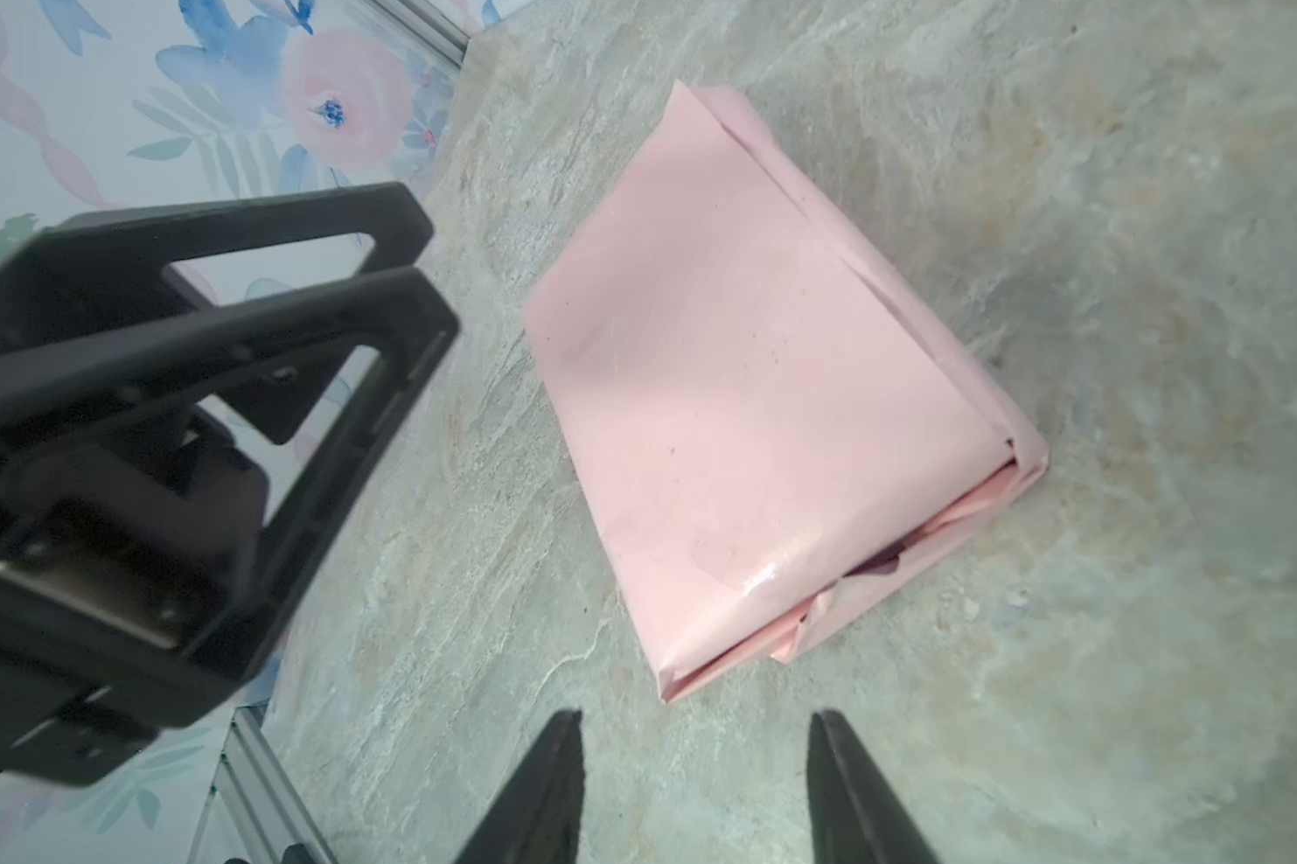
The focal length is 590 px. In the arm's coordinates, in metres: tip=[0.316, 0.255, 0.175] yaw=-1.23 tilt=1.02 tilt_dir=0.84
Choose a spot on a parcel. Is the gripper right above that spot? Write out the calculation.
Parcel: at (764, 393)
Going straight down, the gripper lands at: (958, 694)
Error right in the picture ≈ -0.030 m
Error up in the picture ≈ 0.092 m
Picture right, in the arm's axes = (cos(yaw), sin(yaw)) = (cos(-1.23), sin(-1.23)) = (0.334, -0.942)
Picture up, in the arm's axes = (-sin(yaw), cos(yaw)) = (0.942, 0.334)
Move = error right * picture right + error up * picture up = -0.030 * (0.334, -0.942) + 0.092 * (0.942, 0.334) = (0.077, 0.059) m
Target = tip + move = (0.316, 0.255) + (0.077, 0.059) = (0.393, 0.314) m
Length of the move = sqrt(0.077^2 + 0.059^2) = 0.097 m
Lined up (within 0.02 m)? 0.097 >= 0.02, so no
